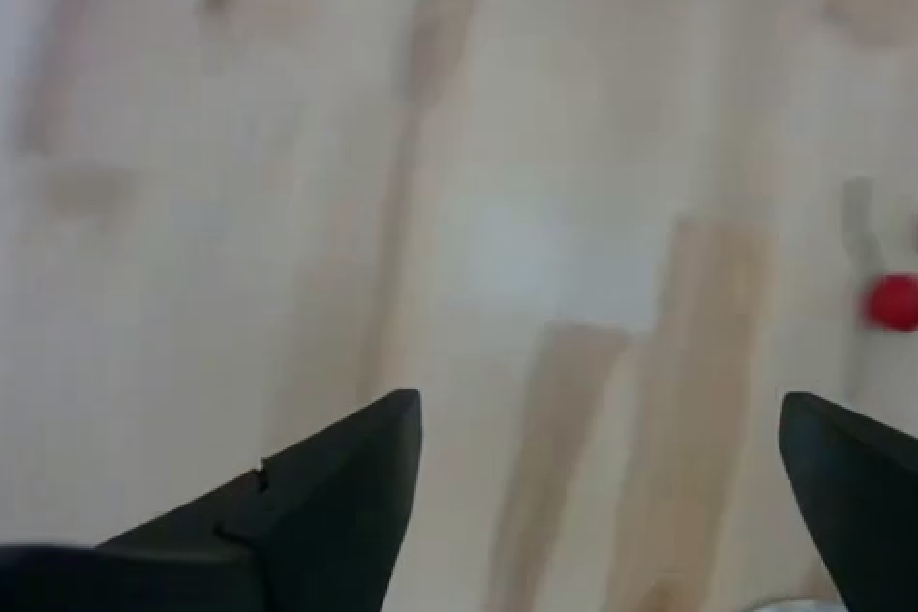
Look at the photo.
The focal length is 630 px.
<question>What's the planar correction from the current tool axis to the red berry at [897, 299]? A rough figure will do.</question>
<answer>right 128 mm, down 25 mm</answer>
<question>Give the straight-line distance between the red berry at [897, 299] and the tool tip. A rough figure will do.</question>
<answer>188 mm</answer>
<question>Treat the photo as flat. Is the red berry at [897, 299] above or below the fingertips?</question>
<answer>above</answer>
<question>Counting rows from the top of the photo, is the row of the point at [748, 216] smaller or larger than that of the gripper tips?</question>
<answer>smaller</answer>
